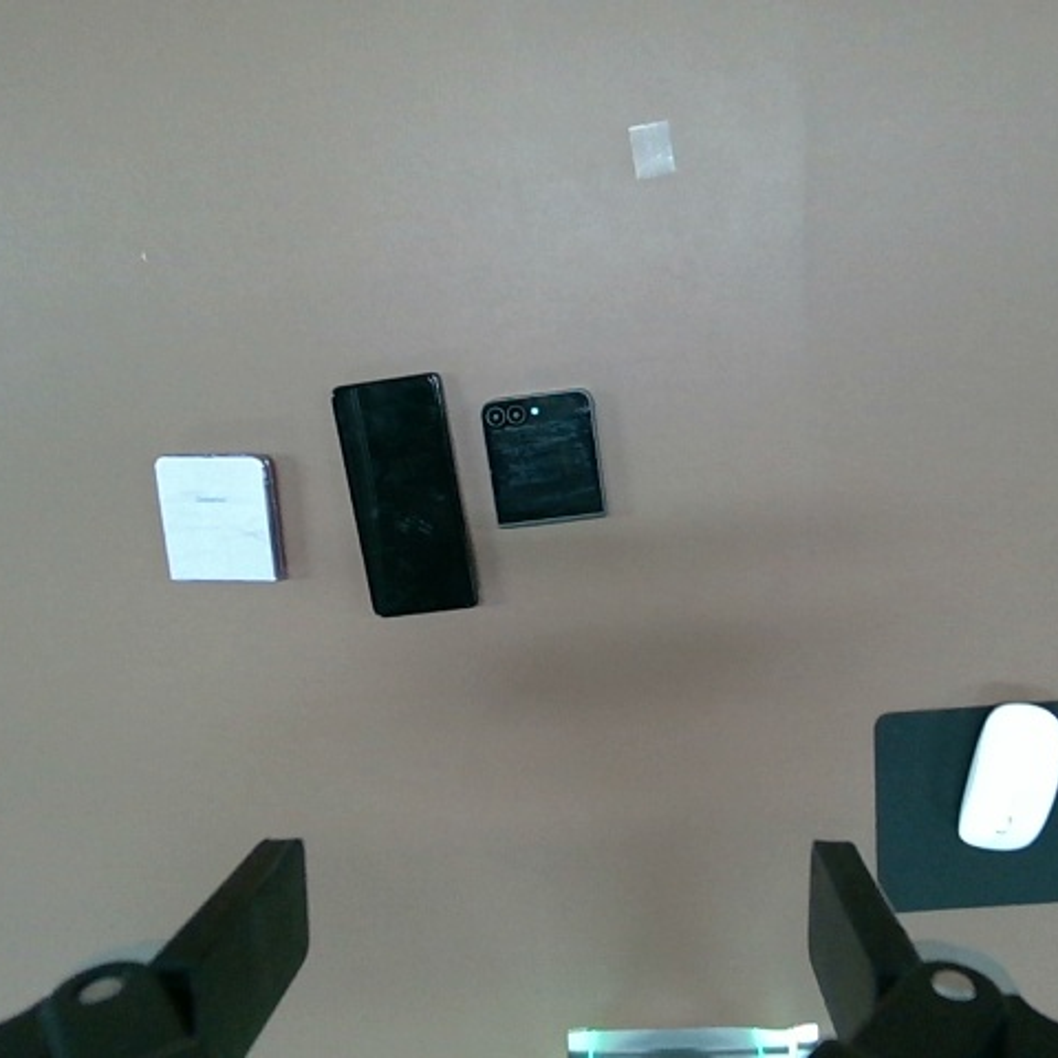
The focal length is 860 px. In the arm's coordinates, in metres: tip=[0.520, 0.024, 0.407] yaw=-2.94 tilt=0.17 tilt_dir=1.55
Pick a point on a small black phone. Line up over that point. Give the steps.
Small black phone: pixel (541, 435)
Going straight down, the gripper lands at: (620, 472)
Error right in the picture ≈ -0.051 m
Error up in the picture ≈ 0.026 m
Picture right, in the arm's axes = (cos(yaw), sin(yaw)) = (cos(-2.94), sin(-2.94)) = (-0.980, -0.200)
Picture up, in the arm's axes = (-sin(yaw), cos(yaw)) = (0.200, -0.980)
Move = error right × picture right + error up × picture up = -0.051 × (-0.980, -0.200) + 0.026 × (0.200, -0.980) = (0.055, -0.015) m
Target = tip + move = (0.520, 0.024) + (0.055, -0.015) = (0.575, 0.009) m
Length of the move = √(0.055² + (-0.015)²) = 0.057 m
Lined up before moving (within 0.02 m)? 0.057 ≥ 0.02, so no
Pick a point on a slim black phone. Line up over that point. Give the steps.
Slim black phone: pixel (393, 428)
Going straight down, the gripper lands at: (620, 472)
Error right in the picture ≈ -0.146 m
Error up in the picture ≈ 0.033 m
Picture right, in the arm's axes = (cos(yaw), sin(yaw)) = (cos(-2.94), sin(-2.94)) = (-0.980, -0.200)
Picture up, in the arm's axes = (-sin(yaw), cos(yaw)) = (0.200, -0.980)
Move = error right × picture right + error up × picture up = -0.146 × (-0.980, -0.200) + 0.033 × (0.200, -0.980) = (0.150, -0.003) m
Target = tip + move = (0.520, 0.024) + (0.150, -0.003) = (0.670, 0.021) m
Length of the move = √(0.150² + (-0.003)²) = 0.150 m
Lined up before moving (within 0.02 m)? 0.150 ≥ 0.02, so no
